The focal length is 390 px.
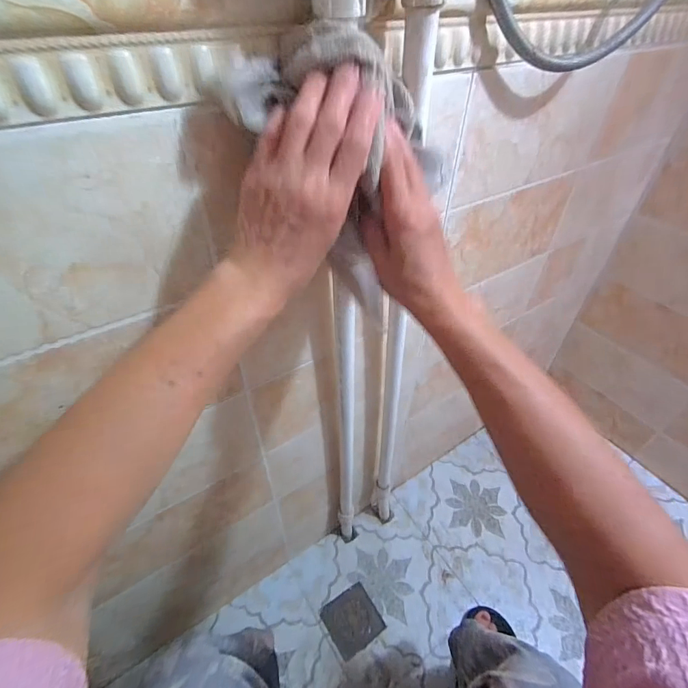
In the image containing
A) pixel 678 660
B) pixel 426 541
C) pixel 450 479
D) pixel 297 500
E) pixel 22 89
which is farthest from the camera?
pixel 450 479

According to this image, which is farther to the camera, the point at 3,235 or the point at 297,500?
the point at 297,500

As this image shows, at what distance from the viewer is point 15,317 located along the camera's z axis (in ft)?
0.941

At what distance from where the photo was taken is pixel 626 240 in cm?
83.1

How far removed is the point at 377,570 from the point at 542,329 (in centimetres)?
65.4

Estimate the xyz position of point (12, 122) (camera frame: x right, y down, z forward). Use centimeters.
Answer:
(-19.5, -13.0, 23.0)

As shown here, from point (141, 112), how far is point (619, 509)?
40.8 centimetres

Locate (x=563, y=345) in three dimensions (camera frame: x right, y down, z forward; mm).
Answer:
(595, 3, 1059)

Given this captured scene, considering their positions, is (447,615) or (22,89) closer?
(22,89)

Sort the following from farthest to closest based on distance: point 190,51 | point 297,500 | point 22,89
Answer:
point 297,500
point 190,51
point 22,89

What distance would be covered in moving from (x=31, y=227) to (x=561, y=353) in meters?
1.148

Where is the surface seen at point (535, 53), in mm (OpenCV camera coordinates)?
(192, -290, 391)

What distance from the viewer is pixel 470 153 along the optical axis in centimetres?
46.0

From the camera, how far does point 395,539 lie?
0.881m

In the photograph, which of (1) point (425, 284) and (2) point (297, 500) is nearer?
(1) point (425, 284)

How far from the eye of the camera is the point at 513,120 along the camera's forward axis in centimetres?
47.0

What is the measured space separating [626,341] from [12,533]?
1.124 metres

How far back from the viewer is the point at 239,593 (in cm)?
79.4

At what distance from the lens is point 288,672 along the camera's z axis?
71.7 cm

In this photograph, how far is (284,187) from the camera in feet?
0.867

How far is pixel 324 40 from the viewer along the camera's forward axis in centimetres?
25.5

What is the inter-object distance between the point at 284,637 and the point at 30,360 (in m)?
0.721

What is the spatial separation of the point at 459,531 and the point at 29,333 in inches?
35.82
